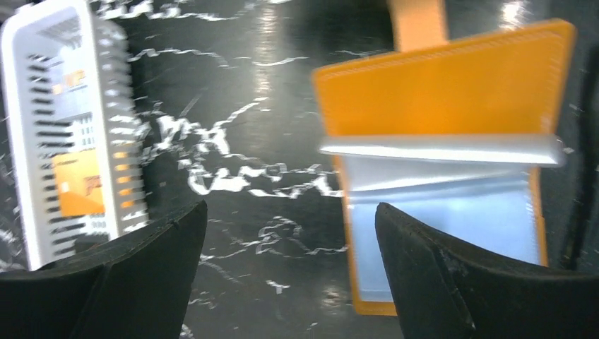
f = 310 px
The distance from the camera to pixel <396, 196> is eighteen centimetres.
Judging by eye, pixel <413, 28> is fifteen centimetres from the camera.
In this image, the depth of pixel <317, 30> is roughly twenty centimetres.
Pixel <173, 147> and pixel <413, 28> are nineteen centimetres apart.
The z-distance from the camera to pixel <299, 311> is twenty-two centimetres.
In camera coordinates, pixel <131, 32> has a depth of twenty-five centimetres.
